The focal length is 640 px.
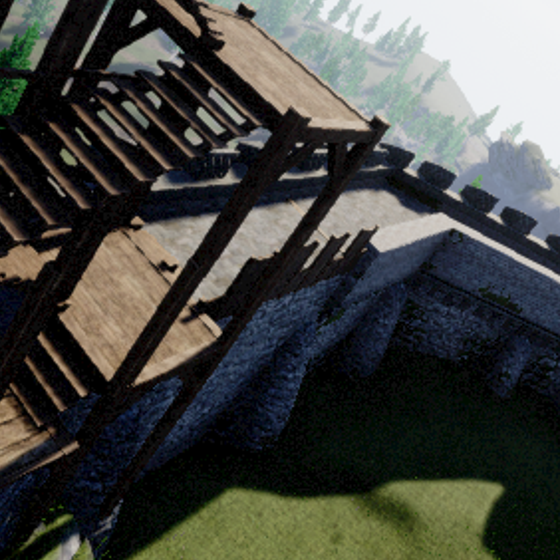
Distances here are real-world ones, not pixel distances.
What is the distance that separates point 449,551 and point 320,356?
9377 mm

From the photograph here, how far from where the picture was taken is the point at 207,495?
887 inches

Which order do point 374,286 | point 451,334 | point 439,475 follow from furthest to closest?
1. point 451,334
2. point 439,475
3. point 374,286

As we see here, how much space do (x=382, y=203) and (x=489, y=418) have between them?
12.0 metres

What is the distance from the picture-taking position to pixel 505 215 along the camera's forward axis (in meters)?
34.5

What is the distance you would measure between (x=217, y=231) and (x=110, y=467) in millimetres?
8907

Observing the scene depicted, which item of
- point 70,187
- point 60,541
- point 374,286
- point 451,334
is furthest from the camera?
point 451,334

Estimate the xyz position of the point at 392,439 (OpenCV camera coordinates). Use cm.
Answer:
(491, 648, 2824)

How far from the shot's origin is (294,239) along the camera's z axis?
12762mm

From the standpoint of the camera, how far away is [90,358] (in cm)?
1213

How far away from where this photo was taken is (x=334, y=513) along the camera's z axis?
79.3ft

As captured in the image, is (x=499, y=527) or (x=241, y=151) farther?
(x=499, y=527)

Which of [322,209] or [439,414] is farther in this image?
[439,414]

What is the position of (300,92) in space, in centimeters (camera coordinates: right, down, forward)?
(38, -331, 1070)

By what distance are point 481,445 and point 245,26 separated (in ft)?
78.0

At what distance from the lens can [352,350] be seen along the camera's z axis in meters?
30.9

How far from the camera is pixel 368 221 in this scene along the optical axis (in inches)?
1028

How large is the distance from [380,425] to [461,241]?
8.88m

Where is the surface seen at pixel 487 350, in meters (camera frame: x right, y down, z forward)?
(11.12, 3.51, 33.95)

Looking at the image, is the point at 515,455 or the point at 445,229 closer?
the point at 445,229

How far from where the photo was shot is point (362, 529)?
24.0 metres

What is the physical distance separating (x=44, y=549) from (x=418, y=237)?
631 inches

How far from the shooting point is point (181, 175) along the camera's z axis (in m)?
18.1
